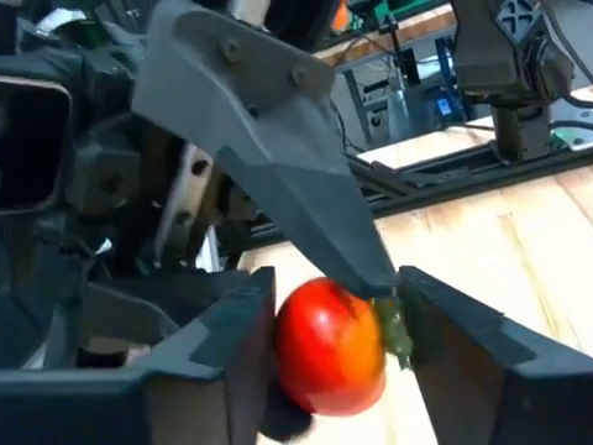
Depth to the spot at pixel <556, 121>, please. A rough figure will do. It's 43 cm away.
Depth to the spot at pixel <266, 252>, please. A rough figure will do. It's 51 cm away.
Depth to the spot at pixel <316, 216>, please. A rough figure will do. It's 9 cm away.
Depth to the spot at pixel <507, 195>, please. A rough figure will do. It's 42 cm away.
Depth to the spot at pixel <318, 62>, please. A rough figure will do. It's 12 cm away.
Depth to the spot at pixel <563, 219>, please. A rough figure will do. It's 36 cm away.
